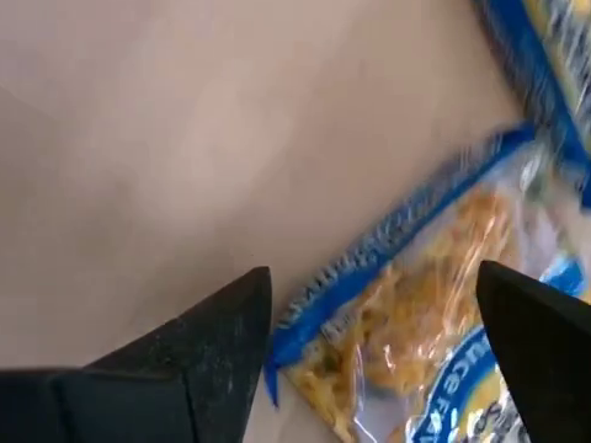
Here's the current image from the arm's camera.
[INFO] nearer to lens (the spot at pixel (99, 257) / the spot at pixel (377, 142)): The spot at pixel (99, 257).
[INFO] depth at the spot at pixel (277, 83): 12.6 centimeters.
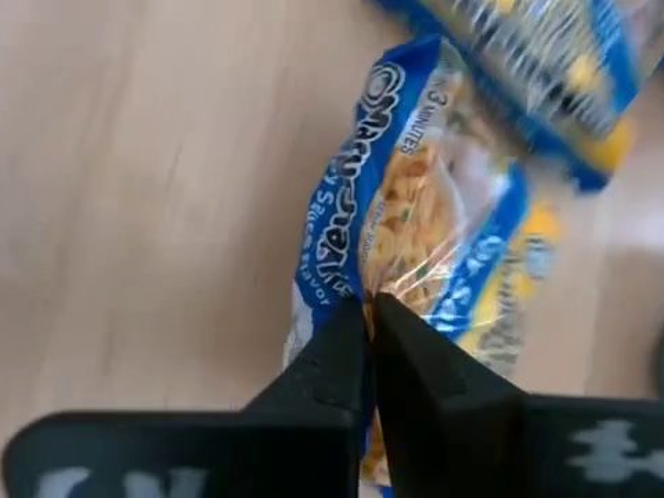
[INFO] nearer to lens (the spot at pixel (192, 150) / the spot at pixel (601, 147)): The spot at pixel (192, 150).
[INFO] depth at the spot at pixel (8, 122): 12.1 centimeters.
